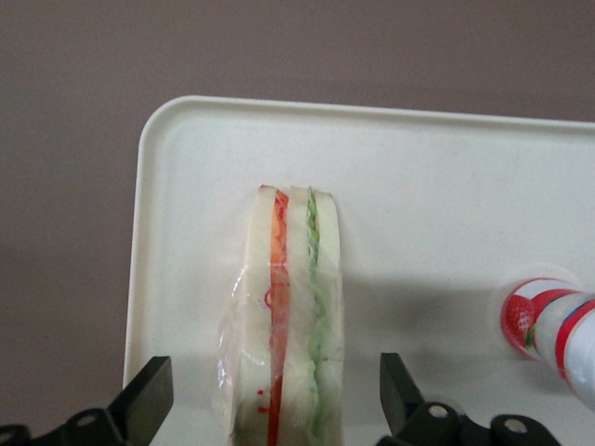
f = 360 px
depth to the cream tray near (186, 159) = 9.0 inches
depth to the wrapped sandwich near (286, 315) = 5.9 inches
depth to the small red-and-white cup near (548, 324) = 6.9 inches
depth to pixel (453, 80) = 8.7 inches
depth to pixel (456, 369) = 8.8 inches
